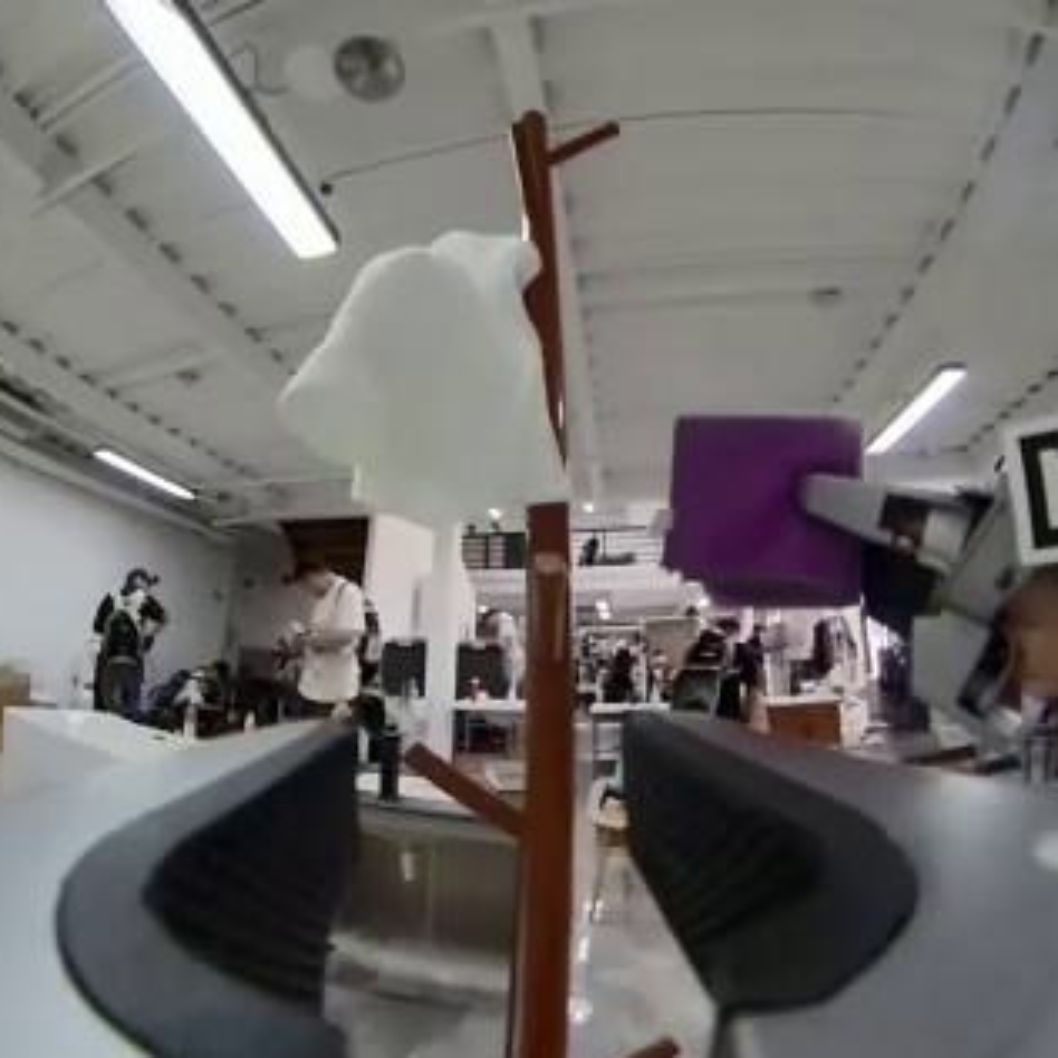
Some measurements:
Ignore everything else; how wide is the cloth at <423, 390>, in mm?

I'd say 170 millimetres.

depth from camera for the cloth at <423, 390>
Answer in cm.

It's 33.4 centimetres away.

